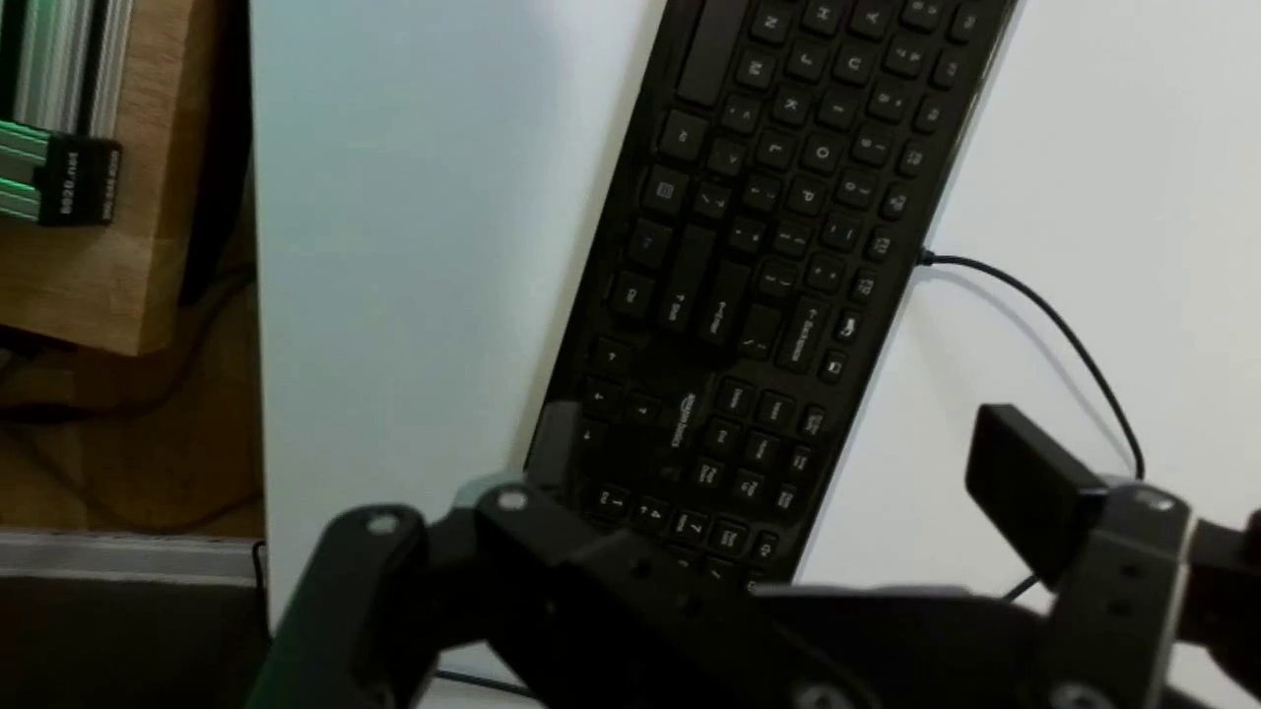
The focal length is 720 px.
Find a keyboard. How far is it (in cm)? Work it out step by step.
Position in the image: (803, 106)
Opposite edges: (608, 195), (897, 305)
Size in the image = sqrt((897 - 608)**2 + (305 - 195)**2) = 309 px
True size ~ 13.7 cm
Distance from the camera = focal length * true size / size in the image = 720 * 13.7 / 309 = 31.9 cm
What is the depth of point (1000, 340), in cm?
34.5
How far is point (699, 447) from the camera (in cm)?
33.1
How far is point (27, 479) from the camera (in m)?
1.159
